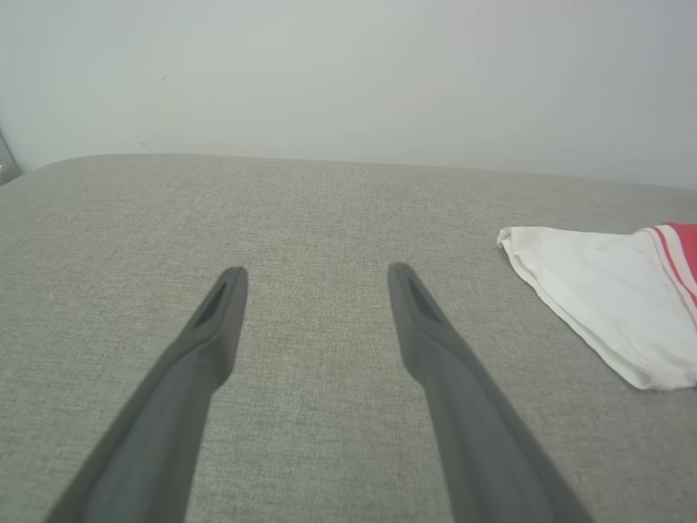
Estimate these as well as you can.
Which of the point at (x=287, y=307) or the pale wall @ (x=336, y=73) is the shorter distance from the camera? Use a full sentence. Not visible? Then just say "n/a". Comparing the point at (x=287, y=307) with the pale wall @ (x=336, y=73), the nearer to the camera is the point at (x=287, y=307).
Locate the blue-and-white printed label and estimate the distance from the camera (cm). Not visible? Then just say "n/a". n/a
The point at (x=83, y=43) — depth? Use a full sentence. In this image, the depth of the point at (x=83, y=43) is roughly 49.4 centimeters.
